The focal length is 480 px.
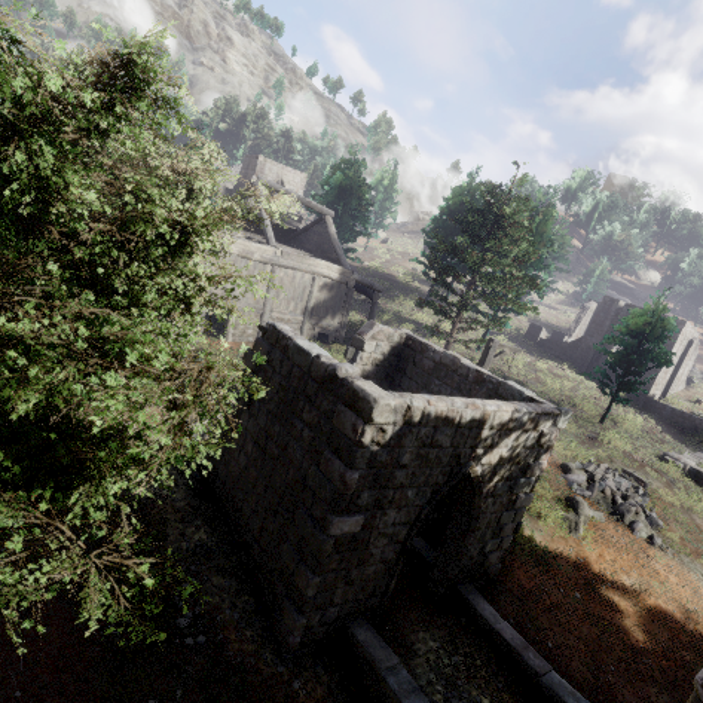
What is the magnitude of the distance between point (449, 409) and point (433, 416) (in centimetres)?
38

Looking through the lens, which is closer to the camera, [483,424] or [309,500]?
[309,500]

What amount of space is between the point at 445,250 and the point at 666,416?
2272cm

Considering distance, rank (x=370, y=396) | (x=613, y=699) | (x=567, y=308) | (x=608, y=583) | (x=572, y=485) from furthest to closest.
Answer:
(x=567, y=308) > (x=572, y=485) > (x=608, y=583) > (x=613, y=699) > (x=370, y=396)

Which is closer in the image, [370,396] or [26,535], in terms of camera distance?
[26,535]

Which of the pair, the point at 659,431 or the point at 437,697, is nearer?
the point at 437,697

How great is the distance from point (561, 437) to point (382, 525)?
60.0 ft

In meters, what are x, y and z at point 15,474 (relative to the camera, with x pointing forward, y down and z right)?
(3.88, 1.02, -2.74)

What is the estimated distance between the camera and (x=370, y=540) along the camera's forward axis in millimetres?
8466

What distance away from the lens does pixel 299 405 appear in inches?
352

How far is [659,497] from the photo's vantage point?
822 inches

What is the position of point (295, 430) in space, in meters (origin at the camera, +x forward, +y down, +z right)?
(8.96, 1.51, -1.07)

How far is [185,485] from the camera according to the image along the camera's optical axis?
11.7 meters

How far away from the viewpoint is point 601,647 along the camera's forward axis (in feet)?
37.1

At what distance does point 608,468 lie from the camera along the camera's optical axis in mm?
21335

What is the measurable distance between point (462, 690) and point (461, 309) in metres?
18.5

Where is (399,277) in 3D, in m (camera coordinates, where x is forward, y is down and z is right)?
(52.68, -8.03, 5.22)

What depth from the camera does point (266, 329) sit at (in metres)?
10.3

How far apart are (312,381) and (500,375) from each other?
23952 millimetres

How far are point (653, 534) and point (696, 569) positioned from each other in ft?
5.74

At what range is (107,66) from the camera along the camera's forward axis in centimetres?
497

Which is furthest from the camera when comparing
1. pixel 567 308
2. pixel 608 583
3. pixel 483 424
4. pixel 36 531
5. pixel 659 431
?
pixel 567 308

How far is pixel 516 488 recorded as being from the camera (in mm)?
10598
